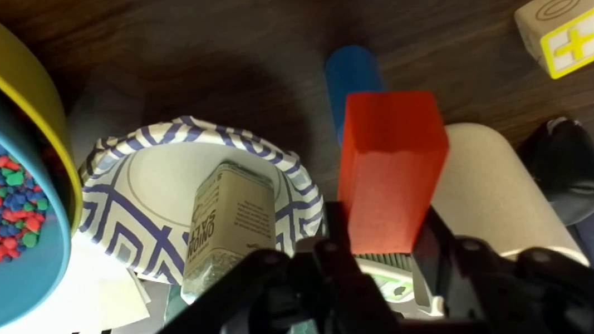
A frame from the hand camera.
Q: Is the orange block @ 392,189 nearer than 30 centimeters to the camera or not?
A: Yep.
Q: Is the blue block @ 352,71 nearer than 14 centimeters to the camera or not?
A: Nope.
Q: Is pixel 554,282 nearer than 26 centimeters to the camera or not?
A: Yep.
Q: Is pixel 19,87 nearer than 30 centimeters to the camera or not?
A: Yep.
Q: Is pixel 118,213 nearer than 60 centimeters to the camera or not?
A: Yep.
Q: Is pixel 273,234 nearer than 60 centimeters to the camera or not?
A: Yep.
